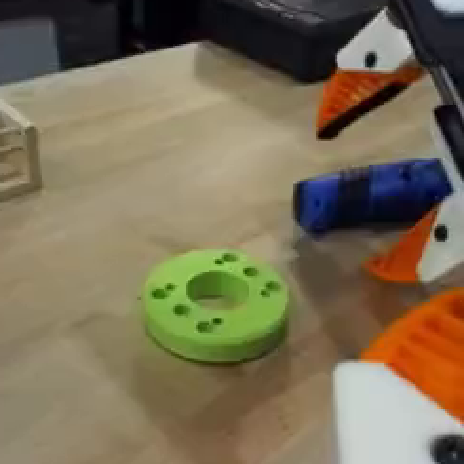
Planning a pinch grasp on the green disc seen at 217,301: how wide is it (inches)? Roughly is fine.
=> 3 in
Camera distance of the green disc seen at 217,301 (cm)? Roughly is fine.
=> 43 cm
